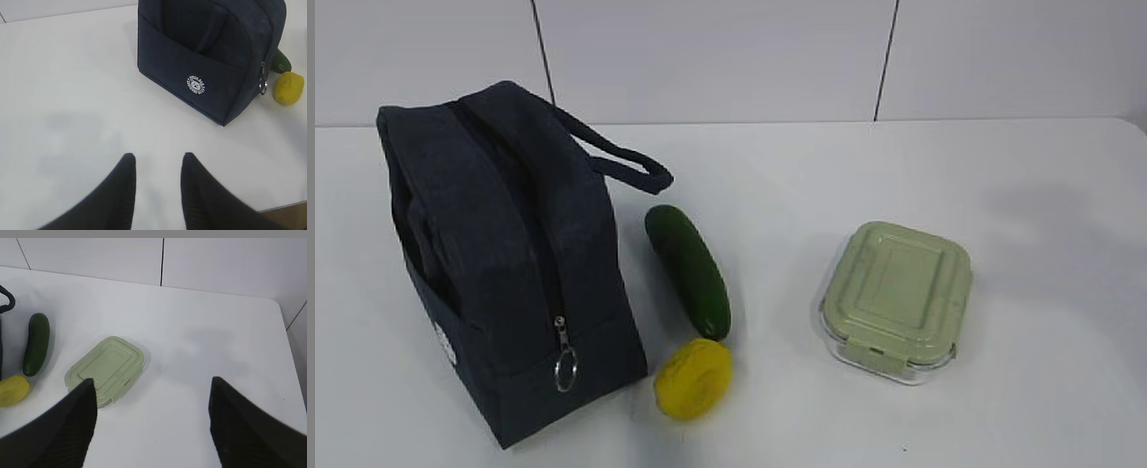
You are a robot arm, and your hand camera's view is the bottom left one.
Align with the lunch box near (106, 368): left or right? Left, I think.
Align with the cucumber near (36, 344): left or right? That's left.
